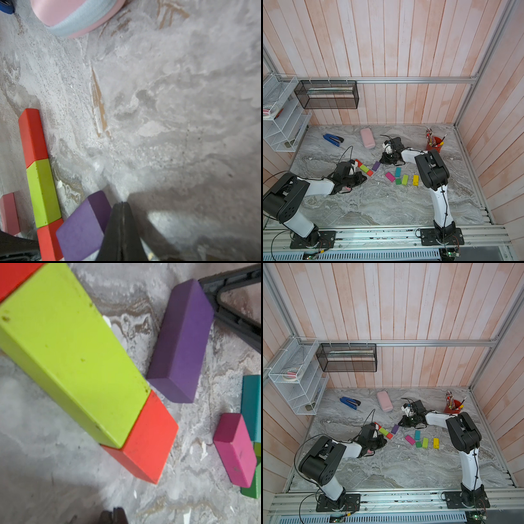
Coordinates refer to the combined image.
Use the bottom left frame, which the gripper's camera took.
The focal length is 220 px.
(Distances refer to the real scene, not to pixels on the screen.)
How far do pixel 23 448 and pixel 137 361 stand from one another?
6.6cm

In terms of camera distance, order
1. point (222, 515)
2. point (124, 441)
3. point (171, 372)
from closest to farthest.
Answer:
point (124, 441) < point (171, 372) < point (222, 515)

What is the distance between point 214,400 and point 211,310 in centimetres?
6.7

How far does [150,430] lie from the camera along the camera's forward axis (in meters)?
0.096

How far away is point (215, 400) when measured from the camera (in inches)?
7.06

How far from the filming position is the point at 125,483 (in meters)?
0.106

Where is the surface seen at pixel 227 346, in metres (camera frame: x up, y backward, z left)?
(0.038, -0.197, -0.083)

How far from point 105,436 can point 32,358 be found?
0.038m

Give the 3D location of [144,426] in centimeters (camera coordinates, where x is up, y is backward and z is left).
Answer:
(-1.3, -9.3, -0.5)

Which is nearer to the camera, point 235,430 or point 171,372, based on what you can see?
point 171,372

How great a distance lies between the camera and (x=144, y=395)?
92mm

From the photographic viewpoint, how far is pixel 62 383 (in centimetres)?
6.5

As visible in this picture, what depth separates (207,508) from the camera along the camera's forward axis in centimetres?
17.0

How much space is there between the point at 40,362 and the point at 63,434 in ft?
0.103

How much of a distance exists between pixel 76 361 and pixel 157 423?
0.048 m

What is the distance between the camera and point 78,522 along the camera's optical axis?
0.282 ft

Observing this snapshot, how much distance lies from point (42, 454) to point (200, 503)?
13.1cm

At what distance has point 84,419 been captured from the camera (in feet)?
0.253

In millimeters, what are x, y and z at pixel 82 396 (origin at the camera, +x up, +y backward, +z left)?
(-1, -70, 16)

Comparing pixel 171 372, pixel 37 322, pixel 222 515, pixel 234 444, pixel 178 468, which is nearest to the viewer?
pixel 37 322

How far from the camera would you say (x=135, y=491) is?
111 mm

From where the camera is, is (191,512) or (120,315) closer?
(120,315)

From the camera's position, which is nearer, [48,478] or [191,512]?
[48,478]
